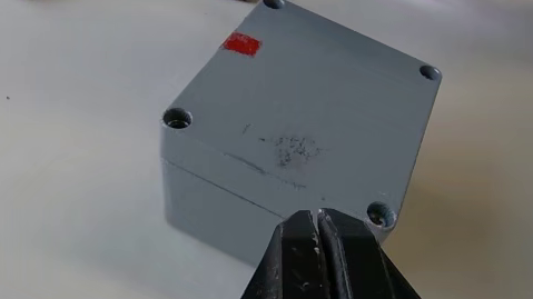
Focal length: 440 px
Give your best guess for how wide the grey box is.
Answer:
7.2 cm
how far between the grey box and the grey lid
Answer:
4.9 cm
